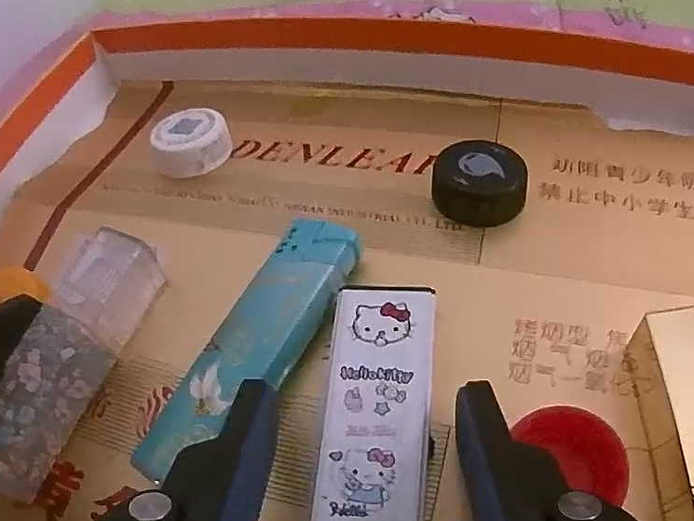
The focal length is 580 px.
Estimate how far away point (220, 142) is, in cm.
19.8
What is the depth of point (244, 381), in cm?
11.9
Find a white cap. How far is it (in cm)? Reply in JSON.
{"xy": [191, 142], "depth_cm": 19.3}
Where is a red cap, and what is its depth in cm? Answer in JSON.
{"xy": [578, 452], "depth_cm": 11.5}
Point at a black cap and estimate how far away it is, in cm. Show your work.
Position in the image: (479, 185)
Edge pixels: (430, 184), (527, 184)
Apparent size = 527 - 430 = 97 px
Physical size ≈ 2.9 cm
Distance = focal length * physical size / apparent size = 580 * 2.9 / 97 = 17.3 cm
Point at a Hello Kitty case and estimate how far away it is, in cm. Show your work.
Position in the image: (375, 437)
Edge pixels: (319, 440), (429, 453)
Apparent size = sqrt((429 - 319)^2 + (453 - 440)^2) = 111 px
Physical size ≈ 2.4 cm
Distance = focal length * physical size / apparent size = 580 * 2.4 / 111 = 12.5 cm
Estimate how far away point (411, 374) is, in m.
0.13
